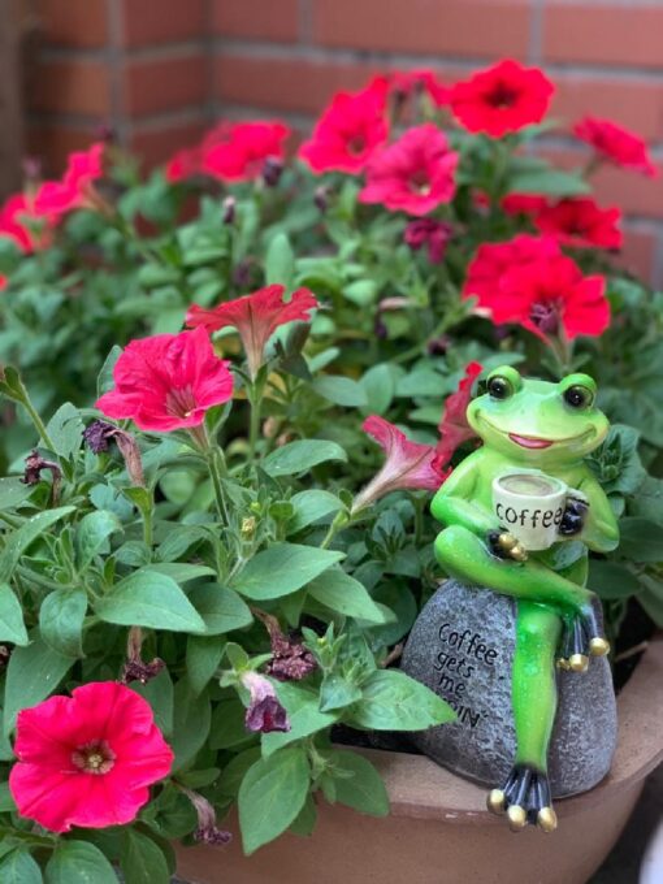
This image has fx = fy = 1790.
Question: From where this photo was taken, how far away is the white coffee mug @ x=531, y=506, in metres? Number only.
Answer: 0.636

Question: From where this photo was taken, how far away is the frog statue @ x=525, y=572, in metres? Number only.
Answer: 0.655

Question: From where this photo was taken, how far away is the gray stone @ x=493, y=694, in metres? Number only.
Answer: 0.675

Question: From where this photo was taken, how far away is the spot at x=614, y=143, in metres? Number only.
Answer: 0.997

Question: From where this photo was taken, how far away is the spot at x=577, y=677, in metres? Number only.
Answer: 0.672

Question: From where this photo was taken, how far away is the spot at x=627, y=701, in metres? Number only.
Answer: 0.740

